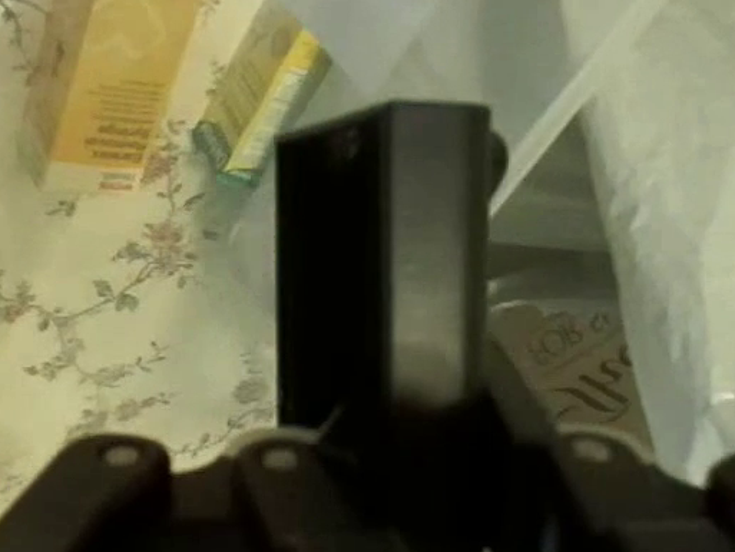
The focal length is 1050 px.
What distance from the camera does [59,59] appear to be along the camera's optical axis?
0.456 m

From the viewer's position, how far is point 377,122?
0.137 m

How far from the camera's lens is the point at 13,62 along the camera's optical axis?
0.478 m

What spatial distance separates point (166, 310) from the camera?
2.046 ft

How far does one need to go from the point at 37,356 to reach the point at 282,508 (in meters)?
0.516

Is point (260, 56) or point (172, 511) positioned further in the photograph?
point (260, 56)

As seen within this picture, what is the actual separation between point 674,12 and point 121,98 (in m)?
0.230

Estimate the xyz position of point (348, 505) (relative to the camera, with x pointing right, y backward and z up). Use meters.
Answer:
(-0.002, -0.119, -0.026)

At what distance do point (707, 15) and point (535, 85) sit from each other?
0.522 ft

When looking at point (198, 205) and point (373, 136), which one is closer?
point (373, 136)

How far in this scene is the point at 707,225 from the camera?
14.47 inches

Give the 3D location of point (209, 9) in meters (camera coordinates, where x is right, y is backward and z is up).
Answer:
(-0.077, -0.506, 0.130)

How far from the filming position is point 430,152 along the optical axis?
139 millimetres

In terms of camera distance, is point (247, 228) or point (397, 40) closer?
point (397, 40)

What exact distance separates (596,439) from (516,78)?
16.4 centimetres

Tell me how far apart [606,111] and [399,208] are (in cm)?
26.3

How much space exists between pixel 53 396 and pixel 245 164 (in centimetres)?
20.6

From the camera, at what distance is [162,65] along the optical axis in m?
0.460

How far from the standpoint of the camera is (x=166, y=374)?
659mm

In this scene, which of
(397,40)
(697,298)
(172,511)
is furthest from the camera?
(697,298)

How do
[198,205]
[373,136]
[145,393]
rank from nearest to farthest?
[373,136] < [198,205] < [145,393]

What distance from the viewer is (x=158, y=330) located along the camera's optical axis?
2.072ft

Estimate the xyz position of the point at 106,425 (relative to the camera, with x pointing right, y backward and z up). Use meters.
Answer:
(-0.169, -0.665, -0.097)
